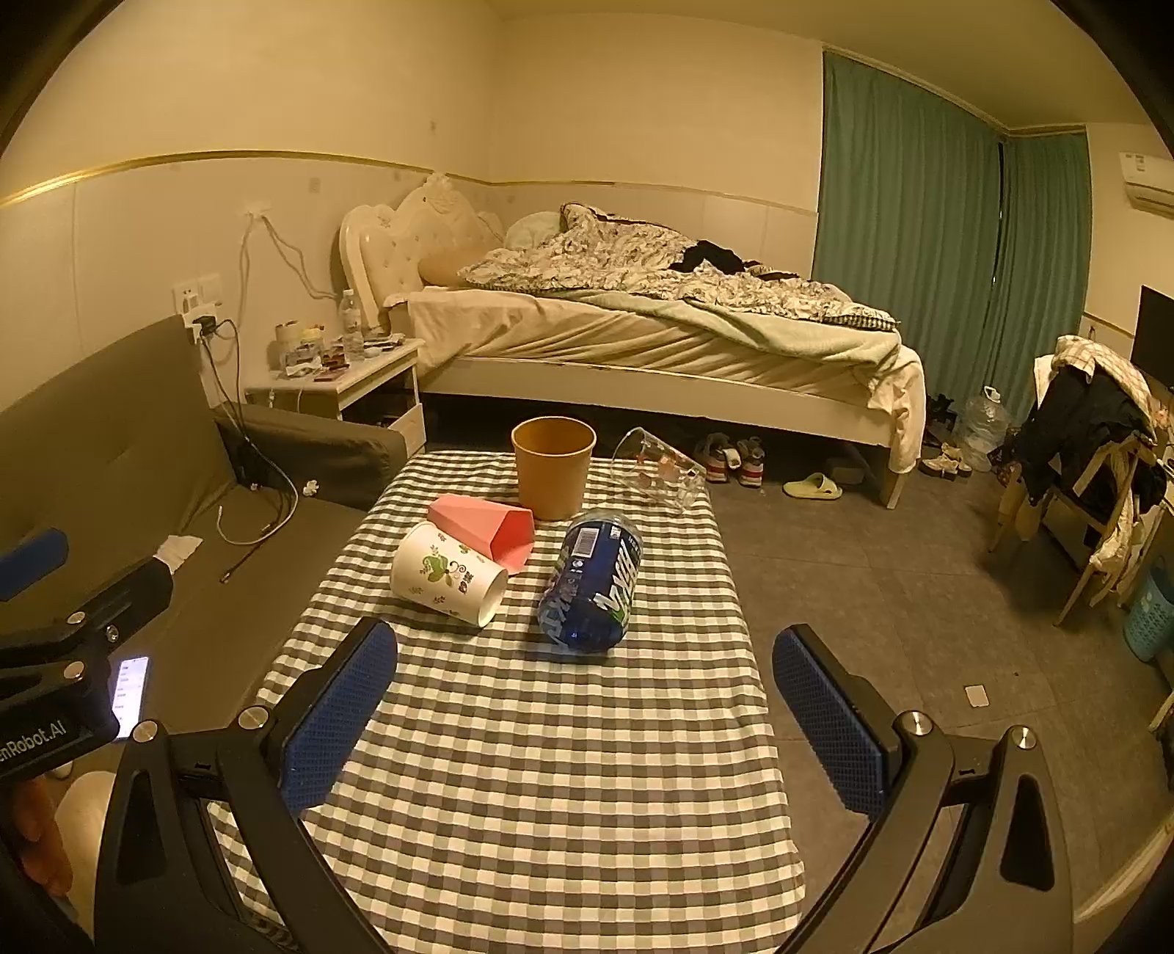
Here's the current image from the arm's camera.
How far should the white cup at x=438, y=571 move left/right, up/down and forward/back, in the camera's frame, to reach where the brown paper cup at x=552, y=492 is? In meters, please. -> 0.080 metres right; 0.062 metres up; 0.134 metres forward
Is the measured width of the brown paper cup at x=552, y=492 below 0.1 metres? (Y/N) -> Y
